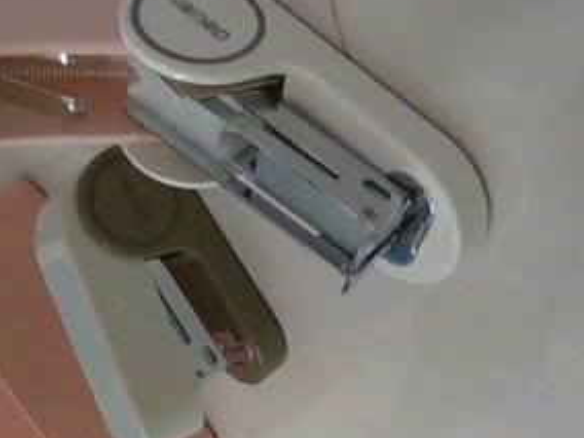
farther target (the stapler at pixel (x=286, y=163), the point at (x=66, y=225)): The point at (x=66, y=225).
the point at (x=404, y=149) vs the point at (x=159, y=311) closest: The point at (x=404, y=149).
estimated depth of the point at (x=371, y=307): 15.8 cm.
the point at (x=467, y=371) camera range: 14.7 cm.
